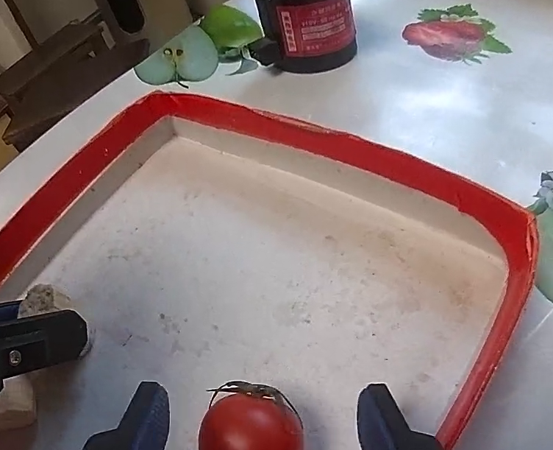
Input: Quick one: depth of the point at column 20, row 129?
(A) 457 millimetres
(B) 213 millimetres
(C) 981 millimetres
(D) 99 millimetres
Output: (C) 981 millimetres
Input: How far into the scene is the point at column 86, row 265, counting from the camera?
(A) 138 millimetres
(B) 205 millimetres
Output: (B) 205 millimetres
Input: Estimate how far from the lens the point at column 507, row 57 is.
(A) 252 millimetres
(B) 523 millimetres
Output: (A) 252 millimetres
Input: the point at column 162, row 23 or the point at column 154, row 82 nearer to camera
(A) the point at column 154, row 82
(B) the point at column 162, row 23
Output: (A) the point at column 154, row 82
